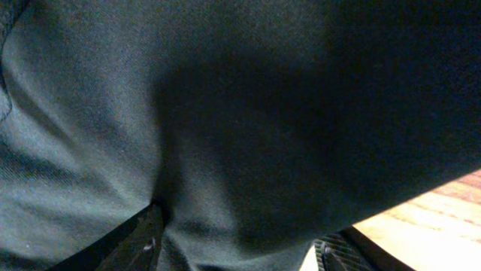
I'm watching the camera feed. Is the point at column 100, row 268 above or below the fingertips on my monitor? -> In the photo, the point at column 100, row 268 is below the fingertips.
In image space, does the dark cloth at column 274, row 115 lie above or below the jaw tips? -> In the camera image, the dark cloth at column 274, row 115 is above the jaw tips.
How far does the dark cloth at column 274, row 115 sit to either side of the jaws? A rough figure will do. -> Approximately 12 mm right.
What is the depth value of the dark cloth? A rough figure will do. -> It's 80 mm away.
